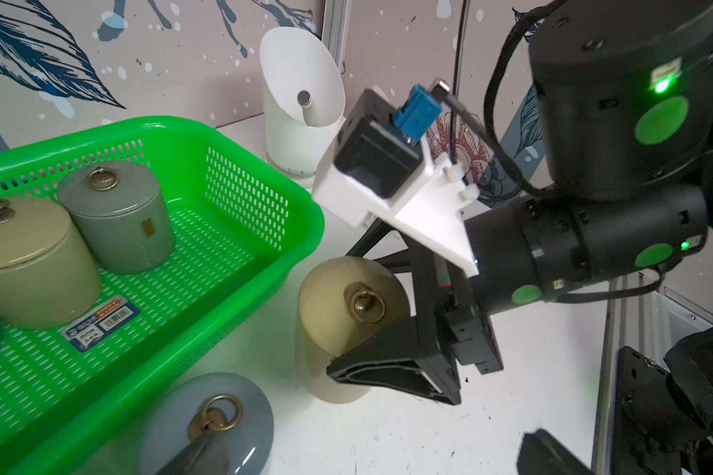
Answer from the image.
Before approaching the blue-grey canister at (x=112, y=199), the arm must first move 243 mm to the left and 4 mm up.
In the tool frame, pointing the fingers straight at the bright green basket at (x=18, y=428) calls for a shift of 278 mm to the left and 132 mm down.
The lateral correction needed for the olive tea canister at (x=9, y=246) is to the left.
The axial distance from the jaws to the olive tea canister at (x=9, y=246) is 158 mm.
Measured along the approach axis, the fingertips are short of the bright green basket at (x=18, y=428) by 103 mm.
